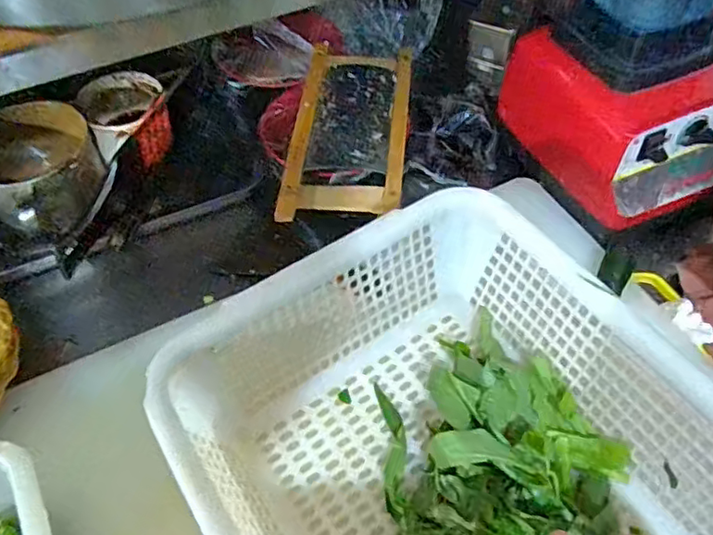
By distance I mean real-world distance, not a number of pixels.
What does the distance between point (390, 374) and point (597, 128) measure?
0.326 metres

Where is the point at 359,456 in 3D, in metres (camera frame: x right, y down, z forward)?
(0.003, 0.163, 0.518)

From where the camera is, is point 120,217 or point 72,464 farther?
point 120,217

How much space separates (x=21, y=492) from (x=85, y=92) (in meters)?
0.517

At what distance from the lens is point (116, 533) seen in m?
0.500

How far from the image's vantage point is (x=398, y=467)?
19.78 inches

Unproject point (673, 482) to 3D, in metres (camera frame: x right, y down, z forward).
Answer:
(0.244, 0.166, 0.464)

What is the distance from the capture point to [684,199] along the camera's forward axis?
62.9 centimetres

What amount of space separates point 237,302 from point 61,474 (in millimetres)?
234

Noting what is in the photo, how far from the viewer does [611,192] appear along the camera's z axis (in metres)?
0.606

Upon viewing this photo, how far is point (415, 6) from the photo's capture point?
2.512ft

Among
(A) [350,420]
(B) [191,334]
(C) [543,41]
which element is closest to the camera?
(B) [191,334]

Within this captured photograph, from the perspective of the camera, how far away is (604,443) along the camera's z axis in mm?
496

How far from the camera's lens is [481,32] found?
0.760m

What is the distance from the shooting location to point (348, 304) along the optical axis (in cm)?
53.1

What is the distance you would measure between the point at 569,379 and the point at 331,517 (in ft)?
0.760

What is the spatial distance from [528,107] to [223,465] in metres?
0.519

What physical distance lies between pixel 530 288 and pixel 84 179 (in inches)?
20.53

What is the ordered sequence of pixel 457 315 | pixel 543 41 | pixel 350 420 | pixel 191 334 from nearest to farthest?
pixel 191 334, pixel 350 420, pixel 457 315, pixel 543 41

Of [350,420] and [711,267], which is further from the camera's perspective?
[711,267]

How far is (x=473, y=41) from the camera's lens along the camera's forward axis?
768 millimetres

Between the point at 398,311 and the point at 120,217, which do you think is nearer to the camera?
the point at 398,311

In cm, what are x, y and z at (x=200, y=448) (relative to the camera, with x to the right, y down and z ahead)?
(-11.2, 13.0, 43.3)
